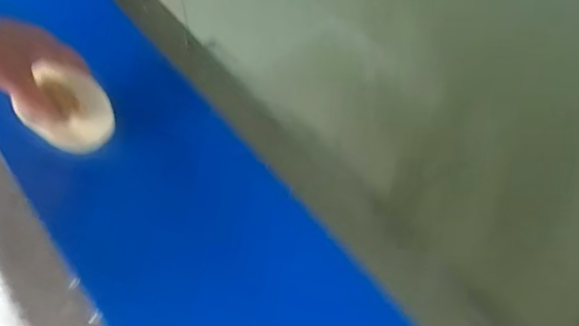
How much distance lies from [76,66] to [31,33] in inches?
1.87

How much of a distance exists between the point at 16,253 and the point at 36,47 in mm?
191

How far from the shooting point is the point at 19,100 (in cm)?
53.5

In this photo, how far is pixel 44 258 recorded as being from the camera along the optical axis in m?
0.505

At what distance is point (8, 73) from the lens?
0.512 meters

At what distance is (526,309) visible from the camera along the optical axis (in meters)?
1.553

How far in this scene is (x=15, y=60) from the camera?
0.508 m

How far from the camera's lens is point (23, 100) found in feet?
1.750

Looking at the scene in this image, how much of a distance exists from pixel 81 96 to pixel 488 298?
1.396m

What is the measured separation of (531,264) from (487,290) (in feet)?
0.478

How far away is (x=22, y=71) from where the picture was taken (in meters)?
0.514

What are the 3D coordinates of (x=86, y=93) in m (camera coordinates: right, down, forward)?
(-0.196, -0.067, 0.553)

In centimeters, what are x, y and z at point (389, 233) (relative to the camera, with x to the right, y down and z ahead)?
(34.1, 24.1, 191.9)

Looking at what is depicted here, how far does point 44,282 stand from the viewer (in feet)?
1.651

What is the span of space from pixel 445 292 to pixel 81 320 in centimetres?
145.0

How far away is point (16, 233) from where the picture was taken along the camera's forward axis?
0.516m

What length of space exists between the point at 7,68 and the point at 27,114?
0.053 m

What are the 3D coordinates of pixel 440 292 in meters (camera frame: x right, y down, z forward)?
(0.470, 0.401, 1.737)
